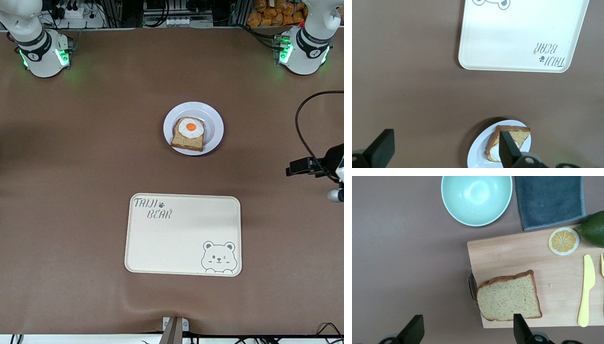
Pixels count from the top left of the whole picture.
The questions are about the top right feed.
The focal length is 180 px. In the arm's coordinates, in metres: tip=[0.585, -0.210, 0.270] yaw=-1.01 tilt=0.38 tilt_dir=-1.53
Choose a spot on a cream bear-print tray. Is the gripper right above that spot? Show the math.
Cream bear-print tray: pixel (526, 15)
Spot straight below the gripper: (415, 70)
Error right in the picture ≈ 0.294 m
Error up in the picture ≈ 0.121 m
Picture right, in the arm's axes = (cos(yaw), sin(yaw)) = (cos(-1.01), sin(-1.01)) = (0.532, -0.847)
Picture up, in the arm's axes = (-sin(yaw), cos(yaw)) = (0.847, 0.532)
Move = error right × picture right + error up × picture up = 0.294 × (0.532, -0.847) + 0.121 × (0.847, 0.532) = (0.259, -0.185) m
New position = tip + move = (0.585, -0.210) + (0.259, -0.185) = (0.844, -0.395) m
Distance to move = √(0.259² + (-0.185)²) = 0.318 m
Lined up (within 0.02 m)? 0.318 ≥ 0.02, so no
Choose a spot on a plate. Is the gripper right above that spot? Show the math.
Plate: pixel (480, 163)
Spot straight below the gripper: (415, 70)
Error right in the picture ≈ 0.170 m
Error up in the picture ≈ -0.308 m
Picture right, in the arm's axes = (cos(yaw), sin(yaw)) = (cos(-1.01), sin(-1.01)) = (0.532, -0.847)
Picture up, in the arm's axes = (-sin(yaw), cos(yaw)) = (0.847, 0.532)
Move = error right × picture right + error up × picture up = 0.170 × (0.532, -0.847) + (-0.308) × (0.847, 0.532) = (-0.170, -0.308) m
New position = tip + move = (0.585, -0.210) + (-0.170, -0.308) = (0.415, -0.518) m
Distance to move = √((-0.170)² + (-0.308)²) = 0.352 m
Lined up (within 0.02 m)? 0.352 ≥ 0.02, so no
